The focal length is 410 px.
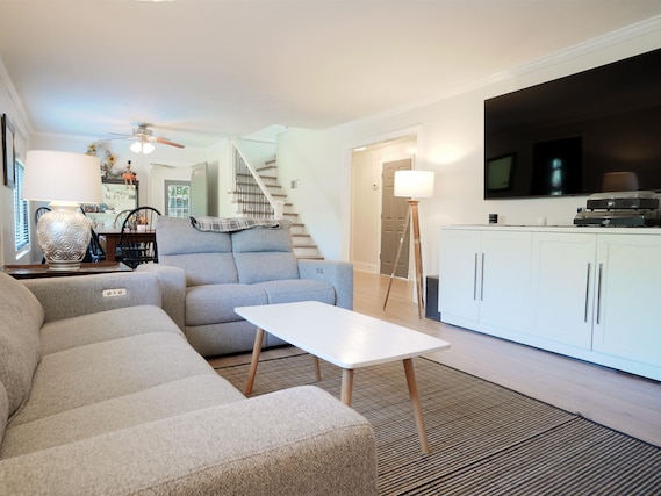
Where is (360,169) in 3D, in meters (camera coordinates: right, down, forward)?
(0.57, -1.50, 7.76)

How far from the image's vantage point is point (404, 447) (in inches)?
65.7

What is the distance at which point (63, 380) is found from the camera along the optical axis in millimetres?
1177

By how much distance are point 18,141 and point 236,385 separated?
535 cm

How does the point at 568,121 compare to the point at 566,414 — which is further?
the point at 568,121

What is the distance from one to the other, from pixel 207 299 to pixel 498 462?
6.10ft

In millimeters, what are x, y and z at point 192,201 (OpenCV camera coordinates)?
(-2980, -999, 8655)

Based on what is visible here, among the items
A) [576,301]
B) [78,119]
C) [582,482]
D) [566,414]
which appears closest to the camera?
[582,482]

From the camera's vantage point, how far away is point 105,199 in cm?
765

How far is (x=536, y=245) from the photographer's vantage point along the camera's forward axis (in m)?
3.06

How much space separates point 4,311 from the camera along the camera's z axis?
1239mm

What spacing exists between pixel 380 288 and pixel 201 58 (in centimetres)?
360

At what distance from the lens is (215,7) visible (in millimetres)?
2673

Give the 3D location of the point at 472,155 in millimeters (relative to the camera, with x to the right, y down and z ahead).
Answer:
(1409, -926, 4113)

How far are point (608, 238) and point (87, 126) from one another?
23.0 feet

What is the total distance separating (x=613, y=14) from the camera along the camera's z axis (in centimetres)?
278

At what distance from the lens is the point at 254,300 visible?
2.80 meters

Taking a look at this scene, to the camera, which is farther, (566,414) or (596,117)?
(596,117)

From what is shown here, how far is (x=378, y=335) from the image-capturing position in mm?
1759

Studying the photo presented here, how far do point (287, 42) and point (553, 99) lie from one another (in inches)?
86.2

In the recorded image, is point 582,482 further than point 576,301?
No

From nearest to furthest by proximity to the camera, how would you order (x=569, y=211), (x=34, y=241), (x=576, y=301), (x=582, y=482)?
(x=582, y=482)
(x=576, y=301)
(x=569, y=211)
(x=34, y=241)

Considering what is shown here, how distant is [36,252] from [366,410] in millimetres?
7121
